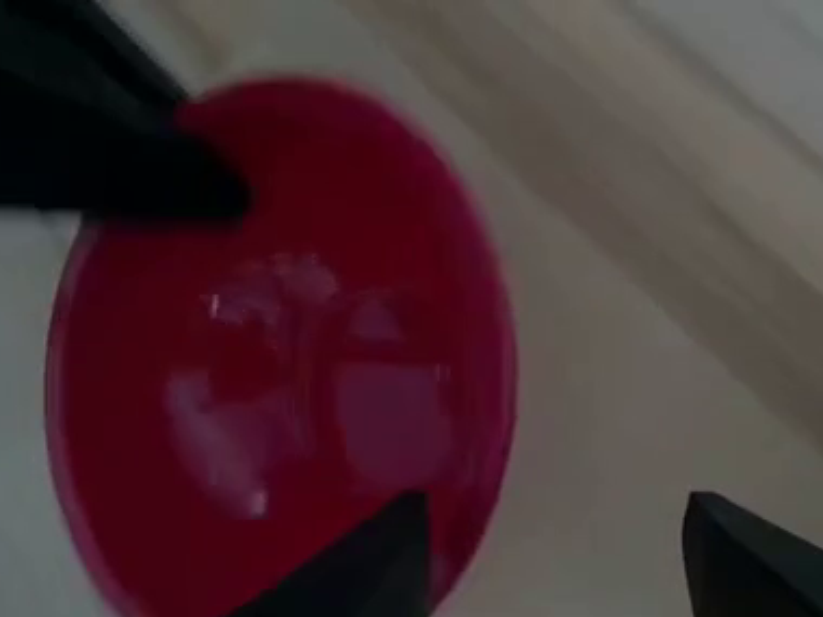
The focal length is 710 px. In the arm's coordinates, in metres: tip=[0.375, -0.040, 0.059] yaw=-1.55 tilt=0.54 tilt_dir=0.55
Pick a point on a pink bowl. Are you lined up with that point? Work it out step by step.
Pink bowl: pixel (280, 345)
Going straight down, the gripper lands at: (613, 495)
Offset right in the image ≈ -0.067 m
Offset up in the image ≈ 0.033 m
Image right, in the arm's axes = (cos(yaw), sin(yaw)) = (cos(-1.55), sin(-1.55)) = (0.021, -1.000)
Image up, in the arm's axes = (-sin(yaw), cos(yaw)) = (1.000, 0.021)
Move = offset right × image right + offset up × image up = -0.067 × (0.021, -1.000) + 0.033 × (1.000, 0.021) = (0.032, 0.068) m
Goal = tip + move = (0.375, -0.040) + (0.032, 0.068) = (0.407, 0.028) m
Distance to move = √(0.032² + 0.068²) = 0.075 m
Lined up (within 0.02 m)? 0.075 ≥ 0.02, so no
